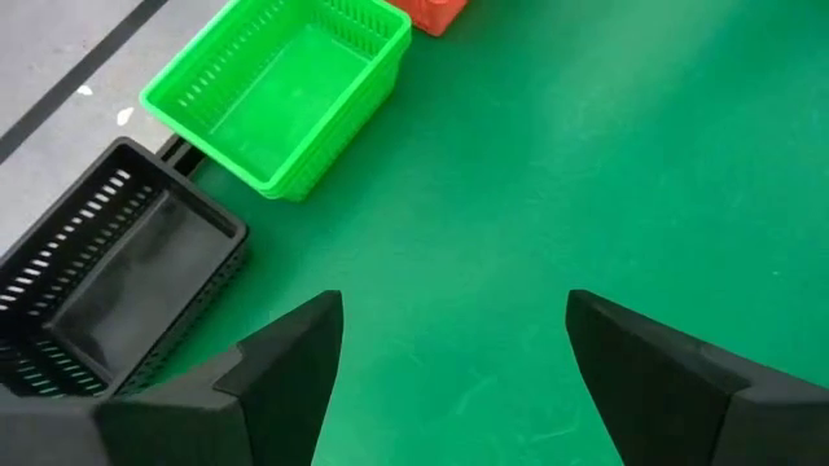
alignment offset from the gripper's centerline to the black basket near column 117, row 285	Left: 9.1 inches / down: 3.2 inches.
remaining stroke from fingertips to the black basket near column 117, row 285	6.9 inches.
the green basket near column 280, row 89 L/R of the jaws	Left.
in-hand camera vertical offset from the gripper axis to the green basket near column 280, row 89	Up: 2.0 inches.
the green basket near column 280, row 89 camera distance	13.1 inches.
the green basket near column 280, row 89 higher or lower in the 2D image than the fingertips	Higher.
